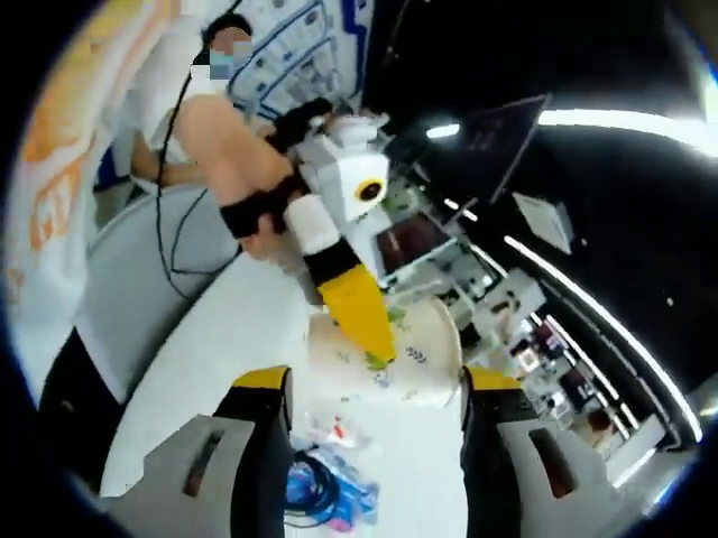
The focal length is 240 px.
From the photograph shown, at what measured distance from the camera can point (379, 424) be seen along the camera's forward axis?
443 millimetres

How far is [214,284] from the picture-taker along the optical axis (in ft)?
1.29

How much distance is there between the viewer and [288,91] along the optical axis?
7.264ft

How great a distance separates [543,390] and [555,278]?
2.45 metres

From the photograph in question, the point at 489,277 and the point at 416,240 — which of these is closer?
the point at 416,240

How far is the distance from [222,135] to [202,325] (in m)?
0.31

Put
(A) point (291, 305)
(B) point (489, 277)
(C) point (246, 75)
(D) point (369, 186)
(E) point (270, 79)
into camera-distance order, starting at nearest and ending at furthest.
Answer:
(D) point (369, 186)
(A) point (291, 305)
(C) point (246, 75)
(E) point (270, 79)
(B) point (489, 277)

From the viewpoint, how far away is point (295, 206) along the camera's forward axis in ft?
0.41

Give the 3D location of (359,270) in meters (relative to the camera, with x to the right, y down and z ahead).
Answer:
(-0.006, 0.004, 0.122)

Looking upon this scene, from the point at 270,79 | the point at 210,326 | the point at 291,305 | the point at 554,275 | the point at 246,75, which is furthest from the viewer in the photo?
the point at 554,275

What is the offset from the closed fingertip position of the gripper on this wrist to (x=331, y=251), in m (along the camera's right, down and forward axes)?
(-0.033, -0.061, 0.000)

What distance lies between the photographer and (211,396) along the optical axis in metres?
0.24

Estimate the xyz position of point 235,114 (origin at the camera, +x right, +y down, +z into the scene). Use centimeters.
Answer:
(-12.2, -13.1, 15.6)

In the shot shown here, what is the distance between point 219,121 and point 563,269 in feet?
16.25

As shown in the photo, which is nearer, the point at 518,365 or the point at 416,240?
the point at 416,240

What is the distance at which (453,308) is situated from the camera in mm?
4334

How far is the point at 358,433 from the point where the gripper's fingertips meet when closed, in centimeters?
38.6

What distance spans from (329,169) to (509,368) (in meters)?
3.16

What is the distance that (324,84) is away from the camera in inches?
102.82

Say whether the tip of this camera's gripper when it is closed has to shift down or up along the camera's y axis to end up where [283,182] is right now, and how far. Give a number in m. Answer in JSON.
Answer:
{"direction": "up", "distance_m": 0.115}

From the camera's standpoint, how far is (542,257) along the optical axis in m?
3.89

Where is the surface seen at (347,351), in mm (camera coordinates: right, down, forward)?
(-12, 45, 113)

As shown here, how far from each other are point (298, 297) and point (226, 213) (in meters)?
0.44

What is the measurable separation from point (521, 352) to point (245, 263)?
3.36 metres

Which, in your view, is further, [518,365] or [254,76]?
[518,365]

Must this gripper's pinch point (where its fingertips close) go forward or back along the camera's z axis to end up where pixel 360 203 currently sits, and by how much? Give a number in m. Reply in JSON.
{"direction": "forward", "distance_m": 0.078}

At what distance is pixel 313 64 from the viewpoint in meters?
1.97
